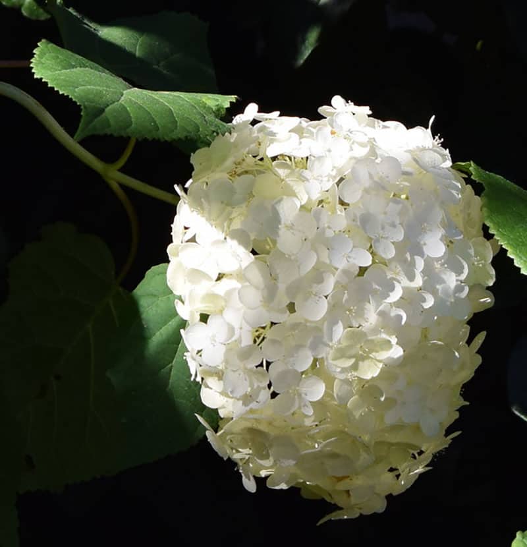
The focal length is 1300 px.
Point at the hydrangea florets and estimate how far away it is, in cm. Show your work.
Location: (329, 297)
Endpoints: (319, 109), (345, 515)
Size in the image = sqrt((345 - 319)^2 + (515 - 109)^2) = 407 px
True size ≈ 15.7 cm
Distance from the camera = focal length * true size / size in the image = 1300 * 15.7 / 407 = 50.1 cm
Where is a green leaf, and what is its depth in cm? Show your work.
Location: (128, 101)
Endpoints: (33, 70), (225, 131)
Size in the image = sqrt((225 - 33)^2 + (131 - 70)^2) = 201 px
True size ≈ 8.2 cm
Distance from the camera = focal length * true size / size in the image = 1300 * 8.2 / 201 = 53.0 cm
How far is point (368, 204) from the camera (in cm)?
49.9
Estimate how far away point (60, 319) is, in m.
0.669
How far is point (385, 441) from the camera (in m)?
0.510
